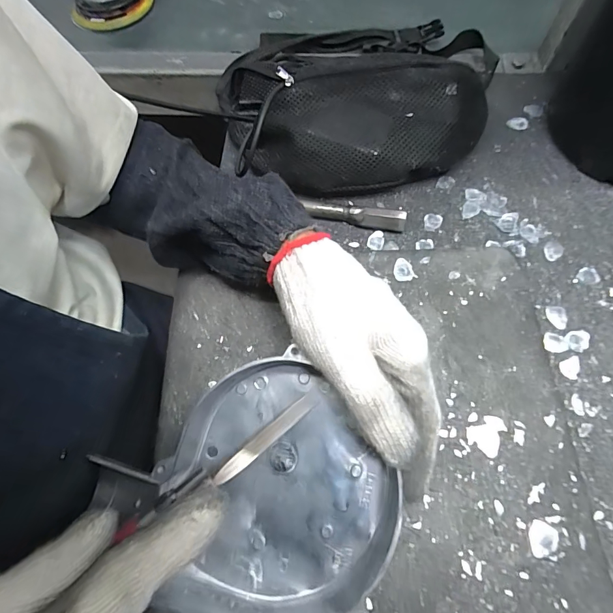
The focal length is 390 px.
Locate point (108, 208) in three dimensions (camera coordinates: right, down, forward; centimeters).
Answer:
(-17.4, -9.0, 34.3)

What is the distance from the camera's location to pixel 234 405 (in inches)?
11.18

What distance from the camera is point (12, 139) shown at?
0.715 feet

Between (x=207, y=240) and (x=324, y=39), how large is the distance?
0.38m

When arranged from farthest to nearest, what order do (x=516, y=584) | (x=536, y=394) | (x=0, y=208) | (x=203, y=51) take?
1. (x=203, y=51)
2. (x=536, y=394)
3. (x=516, y=584)
4. (x=0, y=208)

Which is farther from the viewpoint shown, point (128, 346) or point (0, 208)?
point (128, 346)

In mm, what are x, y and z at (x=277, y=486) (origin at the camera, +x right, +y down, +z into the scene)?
(-18, 115, 278)

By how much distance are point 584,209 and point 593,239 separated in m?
0.03

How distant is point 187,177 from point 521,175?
13.17 inches

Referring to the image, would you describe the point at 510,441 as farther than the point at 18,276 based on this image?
Yes

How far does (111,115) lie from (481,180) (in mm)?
351

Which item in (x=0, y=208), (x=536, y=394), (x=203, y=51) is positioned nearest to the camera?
(x=0, y=208)

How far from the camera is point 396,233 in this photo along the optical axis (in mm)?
375

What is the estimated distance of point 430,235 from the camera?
1.233ft

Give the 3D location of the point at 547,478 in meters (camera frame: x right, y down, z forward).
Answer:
(0.165, 0.114, 0.279)

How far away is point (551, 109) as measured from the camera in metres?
0.41

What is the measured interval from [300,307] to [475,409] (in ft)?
0.52

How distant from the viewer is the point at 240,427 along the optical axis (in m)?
0.28

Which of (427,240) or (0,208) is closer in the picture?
(0,208)

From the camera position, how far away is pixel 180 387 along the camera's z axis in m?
0.32

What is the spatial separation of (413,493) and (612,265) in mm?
285

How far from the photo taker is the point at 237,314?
12.93 inches

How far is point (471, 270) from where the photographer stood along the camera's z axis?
0.33 meters
